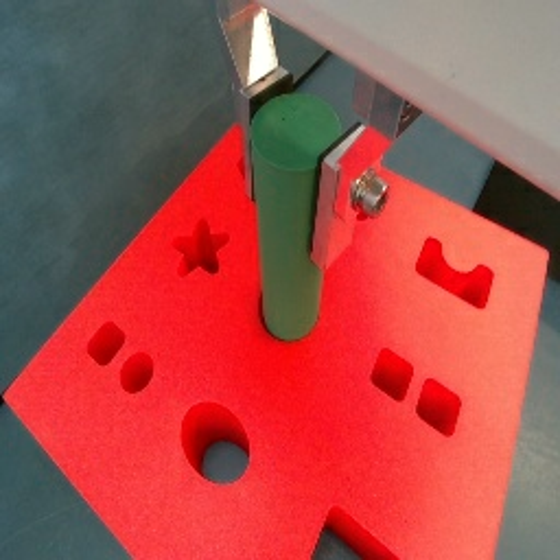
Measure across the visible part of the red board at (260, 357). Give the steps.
Real size ≈ 24.8 cm
Edges: (67, 322), (521, 404)
Size in pixels = sqrt((521 - 67)^2 + (404 - 322)^2) = 461 px
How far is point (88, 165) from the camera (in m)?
0.259
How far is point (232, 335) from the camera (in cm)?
19.2
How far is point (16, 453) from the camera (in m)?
0.215
